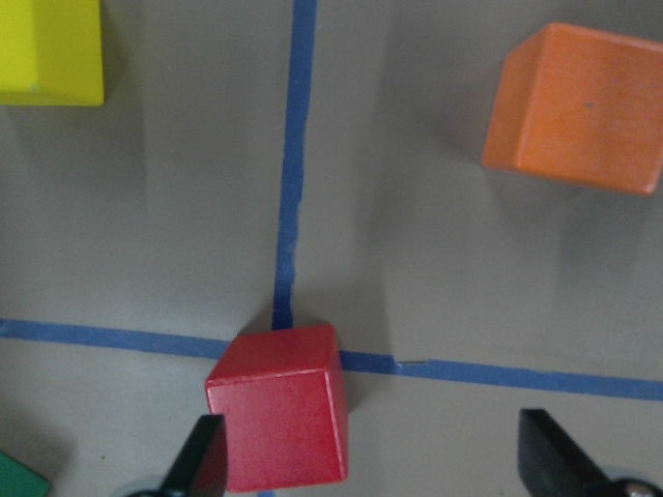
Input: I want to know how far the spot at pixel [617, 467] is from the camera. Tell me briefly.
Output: The spot at pixel [617, 467] is at a depth of 0.234 m.
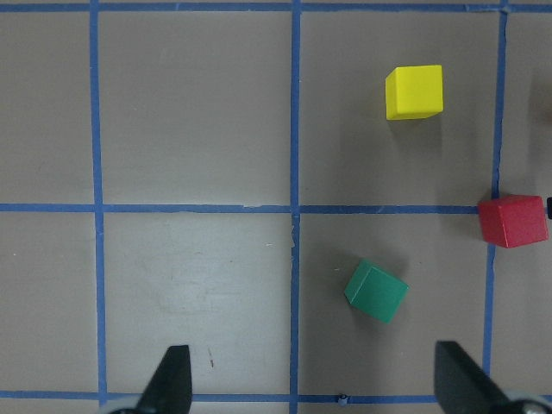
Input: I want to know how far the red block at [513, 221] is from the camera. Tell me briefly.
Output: The red block at [513, 221] is at a depth of 0.436 m.
